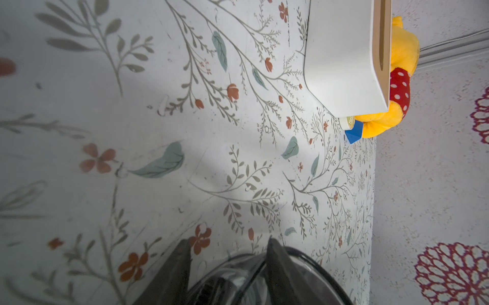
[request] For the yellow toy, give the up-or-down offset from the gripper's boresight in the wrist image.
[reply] 9.6 centimeters up.
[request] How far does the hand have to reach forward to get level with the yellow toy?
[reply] 27.3 centimeters.
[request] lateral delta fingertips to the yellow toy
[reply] 29.9 centimeters right.
